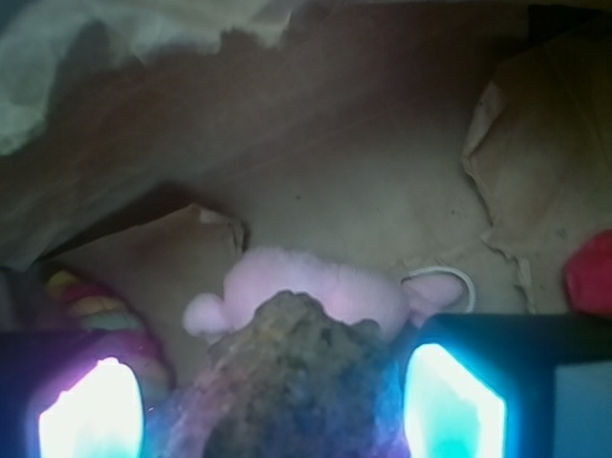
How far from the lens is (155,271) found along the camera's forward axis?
0.17 m

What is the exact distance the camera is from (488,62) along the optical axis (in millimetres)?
171

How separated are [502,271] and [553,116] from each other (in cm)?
6.5

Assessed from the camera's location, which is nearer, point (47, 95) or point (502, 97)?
point (47, 95)

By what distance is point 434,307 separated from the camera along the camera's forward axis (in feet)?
0.56

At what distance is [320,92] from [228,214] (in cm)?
6.4

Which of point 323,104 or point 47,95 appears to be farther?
point 323,104

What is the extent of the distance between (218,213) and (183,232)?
0.02 meters

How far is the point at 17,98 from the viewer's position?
0.06 metres

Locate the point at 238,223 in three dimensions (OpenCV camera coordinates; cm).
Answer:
(-2.8, -0.2, 17.2)

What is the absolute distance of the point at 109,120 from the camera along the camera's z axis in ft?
0.40

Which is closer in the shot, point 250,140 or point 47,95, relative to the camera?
point 47,95

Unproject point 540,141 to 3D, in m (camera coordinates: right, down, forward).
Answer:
(0.093, -0.034, 0.167)

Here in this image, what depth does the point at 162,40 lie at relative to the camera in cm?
6.8

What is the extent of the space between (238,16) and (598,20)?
0.16 metres

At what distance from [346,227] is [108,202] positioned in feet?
0.34

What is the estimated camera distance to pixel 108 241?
172 millimetres

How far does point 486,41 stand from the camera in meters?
0.17

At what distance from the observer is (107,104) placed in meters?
0.12

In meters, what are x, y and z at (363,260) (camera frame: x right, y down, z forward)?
(0.024, 0.013, 0.174)

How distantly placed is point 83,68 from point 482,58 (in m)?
0.16
